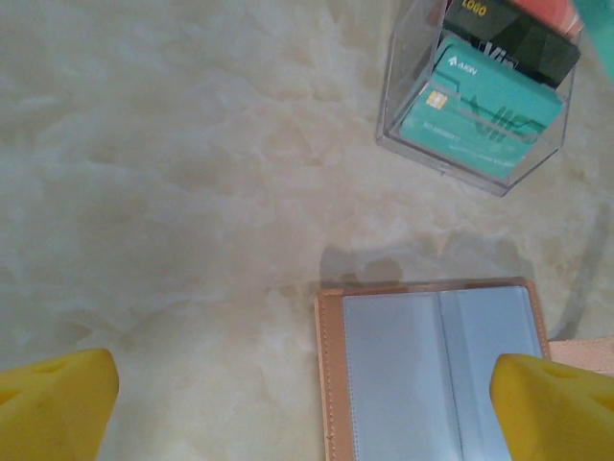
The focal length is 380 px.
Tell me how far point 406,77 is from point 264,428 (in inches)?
8.40

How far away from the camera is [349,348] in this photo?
191 mm

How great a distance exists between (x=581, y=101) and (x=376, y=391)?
1.061ft

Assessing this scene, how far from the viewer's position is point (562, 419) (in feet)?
0.230

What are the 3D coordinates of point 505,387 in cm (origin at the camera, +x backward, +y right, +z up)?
(-8.9, 4.9, -3.7)

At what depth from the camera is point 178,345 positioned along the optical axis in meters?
0.170

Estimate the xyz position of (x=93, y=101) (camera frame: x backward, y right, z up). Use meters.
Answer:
(-0.184, -0.102, 0.065)

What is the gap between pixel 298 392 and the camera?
183mm

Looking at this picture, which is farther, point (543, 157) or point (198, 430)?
point (543, 157)

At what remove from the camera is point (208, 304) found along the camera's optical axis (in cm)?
17.9

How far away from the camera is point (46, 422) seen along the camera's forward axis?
70 mm

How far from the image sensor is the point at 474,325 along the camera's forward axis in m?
0.217

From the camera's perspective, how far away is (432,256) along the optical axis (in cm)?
23.1

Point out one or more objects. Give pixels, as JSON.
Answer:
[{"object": "clear plastic box", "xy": [475, 96]}]

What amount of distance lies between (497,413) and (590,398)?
0.028 meters

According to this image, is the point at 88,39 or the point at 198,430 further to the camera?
the point at 88,39

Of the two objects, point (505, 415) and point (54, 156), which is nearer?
point (505, 415)

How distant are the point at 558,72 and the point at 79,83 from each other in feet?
0.916
